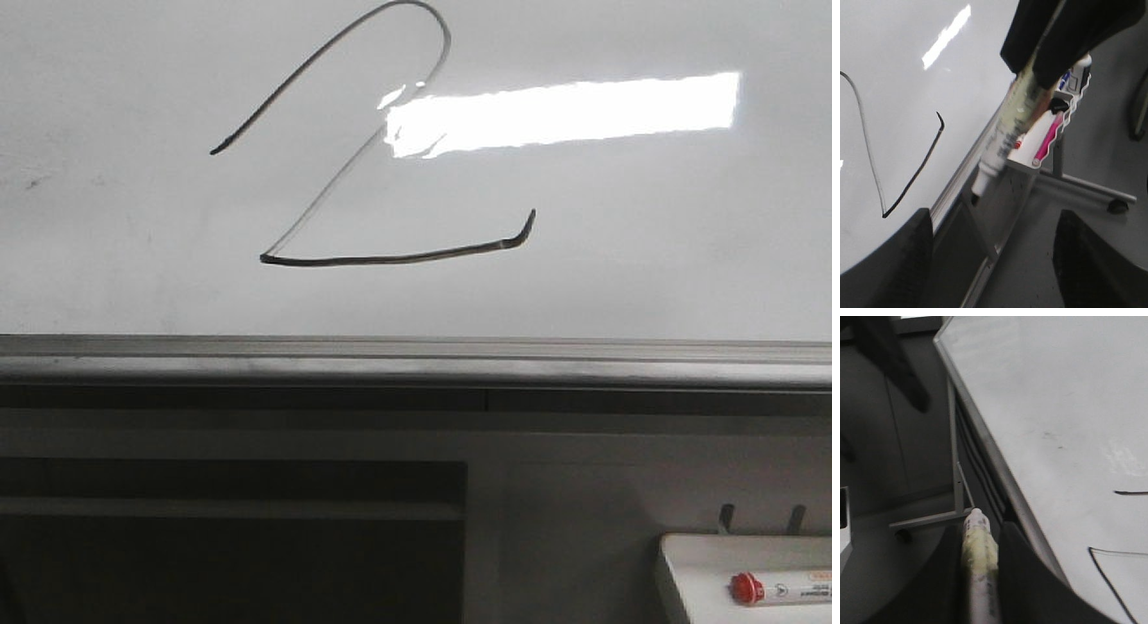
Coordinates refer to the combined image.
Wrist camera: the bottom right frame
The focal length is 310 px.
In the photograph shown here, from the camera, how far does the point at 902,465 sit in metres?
1.25

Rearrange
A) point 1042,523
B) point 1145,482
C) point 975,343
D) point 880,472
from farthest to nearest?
1. point 880,472
2. point 975,343
3. point 1042,523
4. point 1145,482

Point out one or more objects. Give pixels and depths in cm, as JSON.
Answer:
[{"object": "whiteboard", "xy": [1083, 393], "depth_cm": 38.7}, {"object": "marker", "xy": [980, 562], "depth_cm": 9.9}]

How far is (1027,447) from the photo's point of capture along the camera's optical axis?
16.80 inches

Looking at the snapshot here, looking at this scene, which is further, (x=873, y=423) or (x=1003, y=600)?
(x=873, y=423)

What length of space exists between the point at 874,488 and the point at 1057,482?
1081 millimetres

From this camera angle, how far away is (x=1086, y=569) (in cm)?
31.0

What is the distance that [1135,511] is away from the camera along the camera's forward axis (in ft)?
0.97

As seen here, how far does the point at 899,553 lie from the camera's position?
4.408ft

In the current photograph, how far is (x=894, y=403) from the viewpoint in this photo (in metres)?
1.03

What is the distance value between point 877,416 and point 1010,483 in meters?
0.78

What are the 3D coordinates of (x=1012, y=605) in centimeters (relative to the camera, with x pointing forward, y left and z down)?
(7.6, -0.4, 3.2)

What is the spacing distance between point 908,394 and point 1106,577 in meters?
0.24

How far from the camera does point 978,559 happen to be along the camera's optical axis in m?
0.10

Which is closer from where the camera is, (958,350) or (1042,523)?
(1042,523)

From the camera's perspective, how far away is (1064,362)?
429mm

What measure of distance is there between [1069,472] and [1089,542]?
0.270 feet

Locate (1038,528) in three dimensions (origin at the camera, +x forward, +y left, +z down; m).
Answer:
(0.365, -0.051, 0.067)
